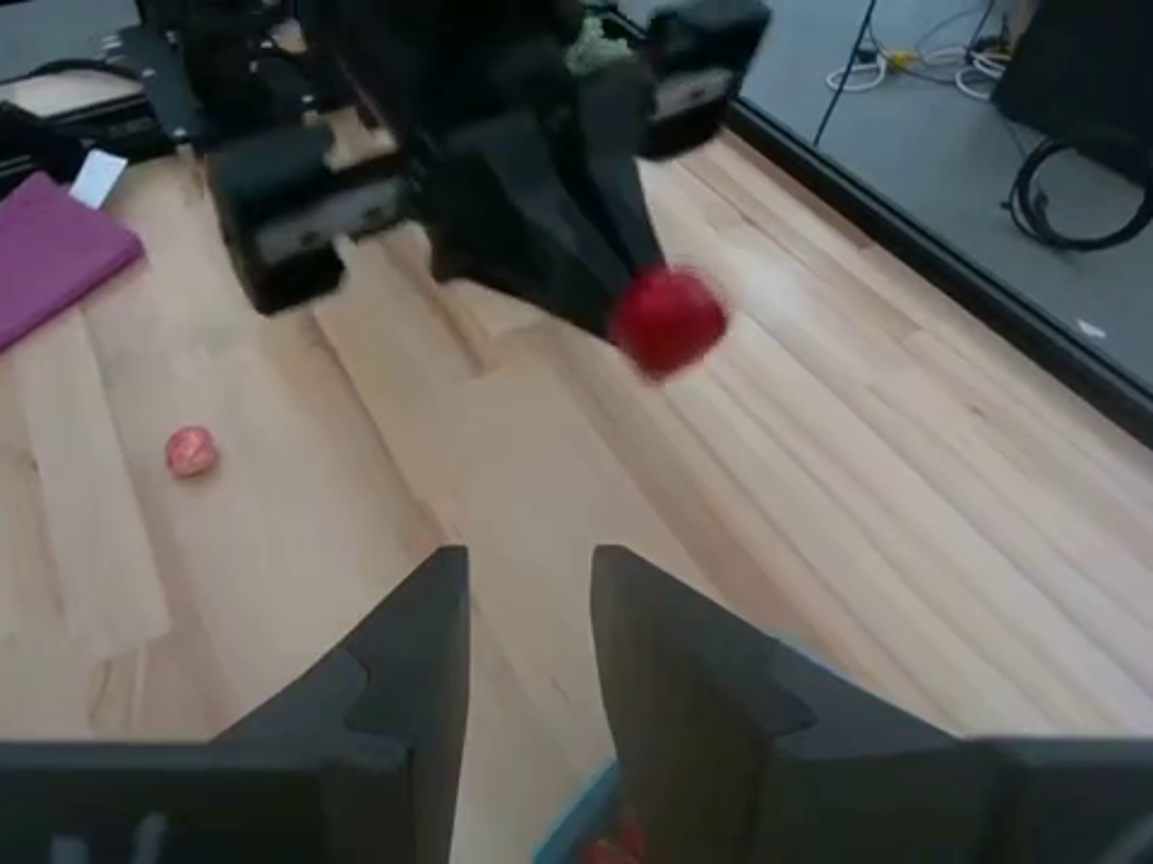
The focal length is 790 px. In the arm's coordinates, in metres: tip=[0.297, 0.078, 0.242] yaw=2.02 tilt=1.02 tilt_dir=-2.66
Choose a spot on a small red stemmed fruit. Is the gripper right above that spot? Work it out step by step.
Small red stemmed fruit: at (668, 313)
Going straight down, the gripper lands: below the picture
Gap right in the picture ~ 0.040 m
Gap up in the picture ~ 0.104 m
Picture right, in the arm's axes = (cos(yaw), sin(yaw)) = (cos(2.02), sin(2.02)) = (-0.434, 0.901)
Picture up, in the arm's axes = (-sin(yaw), cos(yaw)) = (-0.901, -0.434)
Move = gap right * picture right + gap up * picture up = 0.040 * (-0.434, 0.901) + 0.104 * (-0.901, -0.434) = (-0.111, -0.009) m
Target = tip + move = (0.297, 0.078) + (-0.111, -0.009) = (0.186, 0.069) m
Distance to move = sqrt((-0.111)**2 + (-0.009)**2) = 0.111 m
Lined up (within 0.02 m)? 0.111 >= 0.02, so no
